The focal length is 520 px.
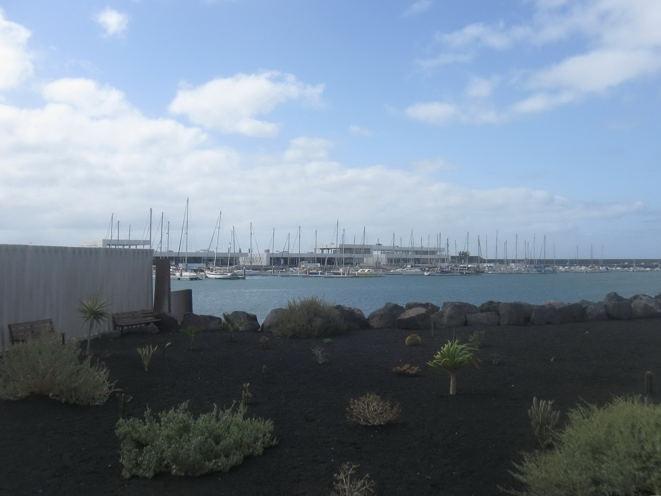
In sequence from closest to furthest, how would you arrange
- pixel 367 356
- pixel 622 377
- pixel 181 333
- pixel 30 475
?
1. pixel 30 475
2. pixel 622 377
3. pixel 367 356
4. pixel 181 333

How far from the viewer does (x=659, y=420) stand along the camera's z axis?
394 cm

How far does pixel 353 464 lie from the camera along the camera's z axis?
5.21m

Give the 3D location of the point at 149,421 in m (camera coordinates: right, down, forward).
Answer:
(-2.17, 2.07, 6.16)

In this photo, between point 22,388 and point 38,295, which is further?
point 38,295

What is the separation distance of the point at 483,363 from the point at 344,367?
264cm

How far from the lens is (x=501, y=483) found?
15.8ft

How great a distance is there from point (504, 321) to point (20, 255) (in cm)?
1260

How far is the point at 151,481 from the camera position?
16.1 ft

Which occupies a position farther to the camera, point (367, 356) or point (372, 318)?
point (372, 318)

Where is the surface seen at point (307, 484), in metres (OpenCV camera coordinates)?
(-0.21, 2.20, 4.81)

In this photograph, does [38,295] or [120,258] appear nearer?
[38,295]

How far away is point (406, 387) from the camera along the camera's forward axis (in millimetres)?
8086

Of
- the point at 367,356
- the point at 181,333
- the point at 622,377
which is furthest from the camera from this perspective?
the point at 181,333

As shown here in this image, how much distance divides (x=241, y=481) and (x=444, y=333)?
975 cm

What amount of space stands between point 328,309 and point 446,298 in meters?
38.6

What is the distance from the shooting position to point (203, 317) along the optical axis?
14.7 m

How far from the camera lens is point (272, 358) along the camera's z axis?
408 inches

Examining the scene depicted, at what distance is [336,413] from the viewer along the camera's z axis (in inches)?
268

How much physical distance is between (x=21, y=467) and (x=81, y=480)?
76cm

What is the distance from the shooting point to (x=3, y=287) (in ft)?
35.2

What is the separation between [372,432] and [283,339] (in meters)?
7.03

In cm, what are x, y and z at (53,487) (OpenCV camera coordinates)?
(-256, 221, 476)
